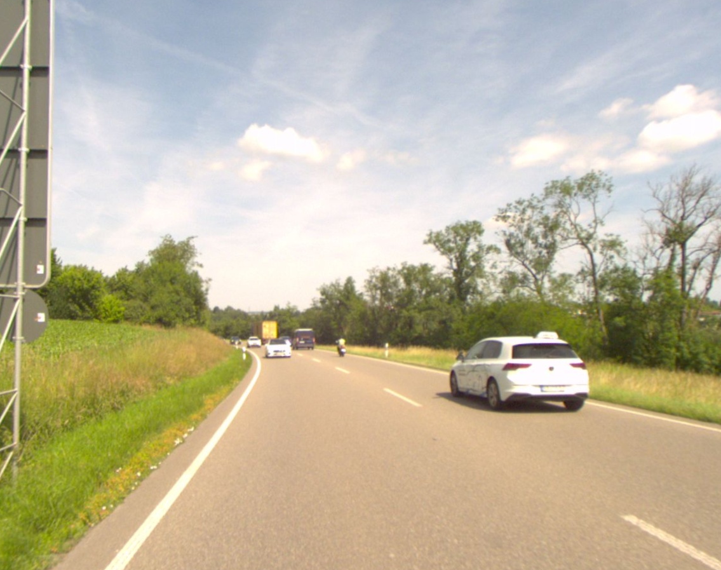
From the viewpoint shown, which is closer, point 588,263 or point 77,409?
point 77,409

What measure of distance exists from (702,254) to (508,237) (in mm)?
27768

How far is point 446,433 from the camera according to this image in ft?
31.1

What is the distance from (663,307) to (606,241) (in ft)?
38.9

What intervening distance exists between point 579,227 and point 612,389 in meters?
54.5

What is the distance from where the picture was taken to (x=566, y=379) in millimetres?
9423

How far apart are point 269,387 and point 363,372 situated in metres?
7.00

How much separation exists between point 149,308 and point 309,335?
60.7ft

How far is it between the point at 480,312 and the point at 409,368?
52.7 metres

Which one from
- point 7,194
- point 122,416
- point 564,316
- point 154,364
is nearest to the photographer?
point 7,194

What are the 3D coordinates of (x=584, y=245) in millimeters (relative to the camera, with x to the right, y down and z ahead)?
(21860, -3570, 61293)

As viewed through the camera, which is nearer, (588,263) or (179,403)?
(179,403)

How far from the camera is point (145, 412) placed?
38.4 feet

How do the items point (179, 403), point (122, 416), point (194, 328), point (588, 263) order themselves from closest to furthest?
point (122, 416) < point (179, 403) < point (194, 328) < point (588, 263)

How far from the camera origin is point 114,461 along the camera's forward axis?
711 cm

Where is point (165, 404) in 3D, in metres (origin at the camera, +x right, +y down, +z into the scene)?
(-4.53, 2.74, 12.62)

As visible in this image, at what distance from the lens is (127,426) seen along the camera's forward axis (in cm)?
979

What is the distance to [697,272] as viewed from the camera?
5076 cm

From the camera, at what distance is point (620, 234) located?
191 feet

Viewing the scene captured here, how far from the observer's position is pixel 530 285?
72.9m

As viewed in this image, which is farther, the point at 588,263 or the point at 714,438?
the point at 588,263

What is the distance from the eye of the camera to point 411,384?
18.5m

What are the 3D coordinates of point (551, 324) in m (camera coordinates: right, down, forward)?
(20.92, 4.79, 67.42)
